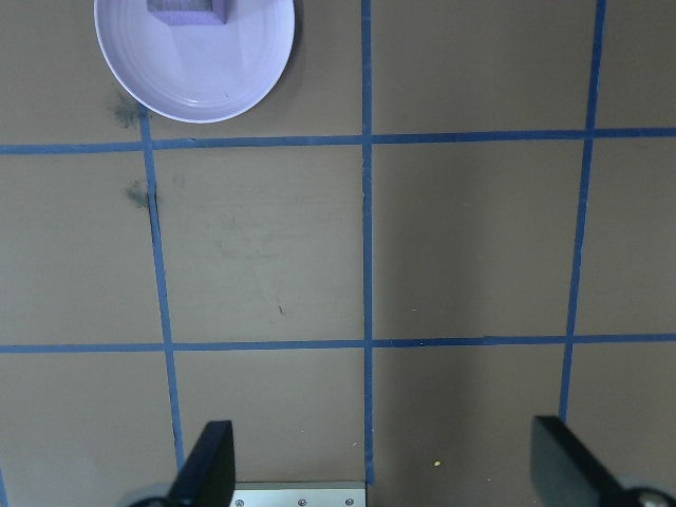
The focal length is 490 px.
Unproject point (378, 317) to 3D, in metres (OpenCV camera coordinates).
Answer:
(0.041, 0.079, 0.579)

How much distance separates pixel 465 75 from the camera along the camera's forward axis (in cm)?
51.6

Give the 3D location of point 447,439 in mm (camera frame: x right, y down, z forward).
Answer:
(130, 239, 615)

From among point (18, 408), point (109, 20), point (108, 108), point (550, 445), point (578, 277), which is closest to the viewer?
point (550, 445)

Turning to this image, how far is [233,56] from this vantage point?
0.511 meters

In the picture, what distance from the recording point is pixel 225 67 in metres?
0.513

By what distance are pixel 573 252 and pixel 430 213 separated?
17.1 cm

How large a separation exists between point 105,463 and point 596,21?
77.5 centimetres

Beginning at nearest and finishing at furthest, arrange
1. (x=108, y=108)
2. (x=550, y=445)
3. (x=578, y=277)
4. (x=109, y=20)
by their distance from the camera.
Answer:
(x=550, y=445), (x=109, y=20), (x=108, y=108), (x=578, y=277)

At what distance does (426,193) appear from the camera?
0.545 m

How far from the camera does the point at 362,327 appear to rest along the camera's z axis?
0.582 m

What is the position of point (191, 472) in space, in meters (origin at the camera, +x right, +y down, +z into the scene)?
(-0.036, 0.053, 0.116)

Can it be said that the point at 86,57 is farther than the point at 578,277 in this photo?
No

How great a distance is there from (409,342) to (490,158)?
23.2 centimetres

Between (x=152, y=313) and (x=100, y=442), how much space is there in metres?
0.192

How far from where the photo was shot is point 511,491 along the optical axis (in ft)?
2.072

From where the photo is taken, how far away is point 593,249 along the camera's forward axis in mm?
557

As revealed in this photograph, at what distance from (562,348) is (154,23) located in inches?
22.97

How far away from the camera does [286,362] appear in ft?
1.945

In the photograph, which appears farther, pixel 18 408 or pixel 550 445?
pixel 18 408

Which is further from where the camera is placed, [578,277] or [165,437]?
[165,437]

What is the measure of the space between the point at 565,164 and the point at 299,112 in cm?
29.7

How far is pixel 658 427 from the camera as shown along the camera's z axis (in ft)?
1.998
